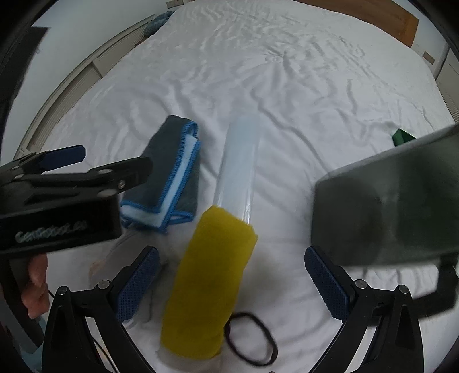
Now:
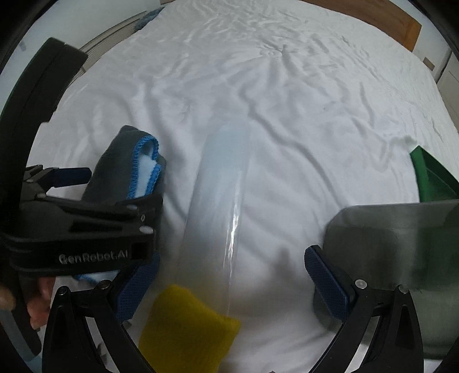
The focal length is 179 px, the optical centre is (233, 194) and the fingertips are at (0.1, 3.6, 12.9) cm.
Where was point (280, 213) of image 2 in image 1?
[282, 172]
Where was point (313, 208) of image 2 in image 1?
[304, 169]
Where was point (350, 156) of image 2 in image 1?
[333, 136]
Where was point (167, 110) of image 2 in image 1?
[197, 106]
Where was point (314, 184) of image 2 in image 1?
[305, 153]
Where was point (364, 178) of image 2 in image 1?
[345, 150]
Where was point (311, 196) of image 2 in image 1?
[303, 161]
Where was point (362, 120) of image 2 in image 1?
[345, 110]
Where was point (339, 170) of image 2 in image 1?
[324, 144]
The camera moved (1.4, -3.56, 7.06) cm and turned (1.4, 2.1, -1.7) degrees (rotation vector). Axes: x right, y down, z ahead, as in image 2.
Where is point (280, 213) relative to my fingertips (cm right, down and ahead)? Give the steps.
Match in image 1: (282, 172)
Lens distortion: small
Corrected for the turn = (282, 172) rotated by (-1.4, -2.1, 1.7) degrees = (275, 178)
Parallax in y = 178 - 213 = -35 px
Pixels from centre = 178 - 194 = -16 px
Depth = (focal length * move down - pixels from centre * move ahead) / parallax = (179 * (-3.56) - (-16) * 7.06) / (-35) = (-637.24 - (-112.96)) / (-35) = -524.28 / (-35) = 15.0 cm
Right of the camera: about 4.1 cm
Down from the camera: about 1.6 cm
Offset = (right, down, depth) - fingertips = (4.1, 1.6, 15.0) - (0.1, 3.6, 12.9) = (4.0, -2.0, 2.1) cm
Between the fingers? no
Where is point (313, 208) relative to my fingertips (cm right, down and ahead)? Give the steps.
Match in image 1: (304, 169)
Lens distortion: too large to triangulate
Estimated depth: about 14.6 cm
Right of the camera: about 7.0 cm
Down from the camera: about 1.2 cm
Offset = (right, down, depth) - fingertips = (7.0, 1.2, 14.6) - (0.1, 3.6, 12.9) = (6.9, -2.4, 1.7) cm
Between the fingers? no
